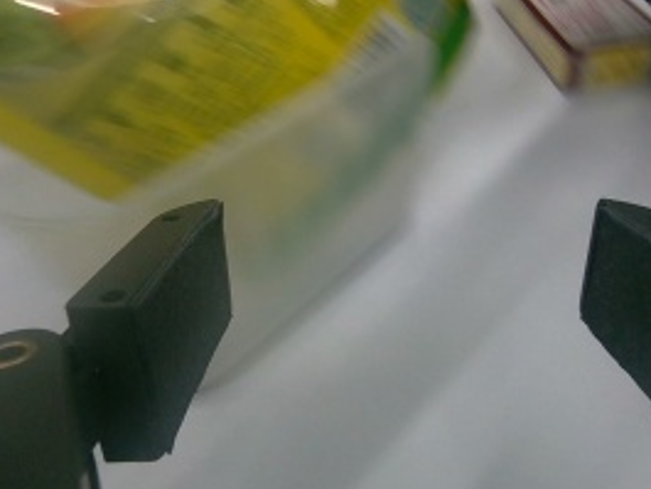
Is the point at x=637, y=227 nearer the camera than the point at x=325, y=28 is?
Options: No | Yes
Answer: Yes
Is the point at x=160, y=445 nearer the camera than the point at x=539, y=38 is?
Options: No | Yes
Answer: Yes
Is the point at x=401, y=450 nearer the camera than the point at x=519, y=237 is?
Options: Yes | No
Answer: Yes
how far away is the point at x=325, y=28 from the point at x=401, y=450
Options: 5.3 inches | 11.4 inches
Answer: 5.3 inches
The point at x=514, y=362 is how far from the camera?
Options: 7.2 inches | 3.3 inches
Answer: 7.2 inches
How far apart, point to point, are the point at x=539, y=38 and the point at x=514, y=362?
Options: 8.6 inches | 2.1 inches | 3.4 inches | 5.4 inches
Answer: 8.6 inches
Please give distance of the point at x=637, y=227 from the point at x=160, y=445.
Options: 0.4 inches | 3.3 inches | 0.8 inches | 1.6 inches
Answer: 3.3 inches
